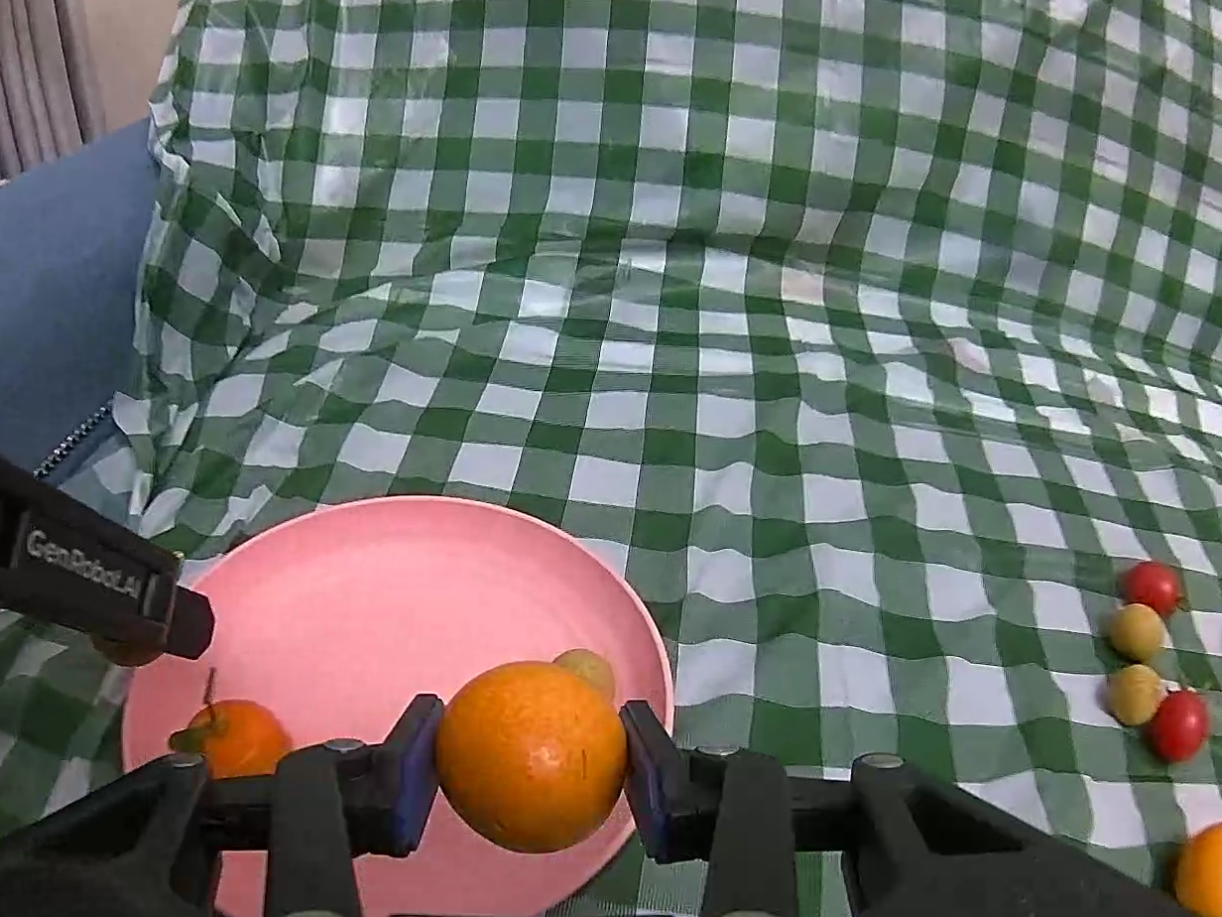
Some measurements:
In a depth map where nearer surfaces are rendered brighter, which of the large orange located at <533, 756> or the small stemmed tangerine located at <240, 736> would appear darker?
(A) the small stemmed tangerine
(B) the large orange
(A)
Turn this picture upside down. Is the large orange located at <533, 756> then on the right or left of the small stemmed tangerine located at <240, 736>?
(A) right
(B) left
(B)
Which way, rightward or leftward in the camera's view, must the small stemmed tangerine located at <240, 736> be slid to knock into the large orange located at <533, 756>?
(A) leftward
(B) rightward
(B)
